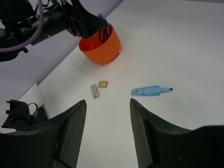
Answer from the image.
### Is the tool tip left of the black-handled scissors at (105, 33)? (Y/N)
N

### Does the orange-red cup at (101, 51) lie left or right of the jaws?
The orange-red cup at (101, 51)? left.

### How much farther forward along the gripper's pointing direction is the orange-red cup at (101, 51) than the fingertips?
Around 0.311 meters forward.

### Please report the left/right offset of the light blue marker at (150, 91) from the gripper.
Roughly 0.111 meters to the right.

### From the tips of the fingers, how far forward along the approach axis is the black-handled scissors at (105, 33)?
About 0.360 meters.

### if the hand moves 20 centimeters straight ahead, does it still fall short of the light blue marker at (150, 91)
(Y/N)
N

